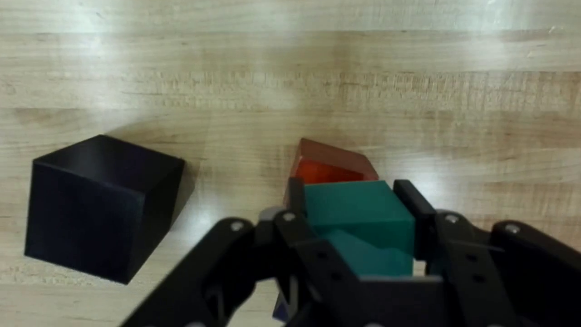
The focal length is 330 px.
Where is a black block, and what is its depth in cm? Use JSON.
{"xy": [105, 182], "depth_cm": 19.0}
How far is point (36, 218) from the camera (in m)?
0.196
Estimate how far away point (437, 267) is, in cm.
11.4
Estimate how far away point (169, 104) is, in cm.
24.3
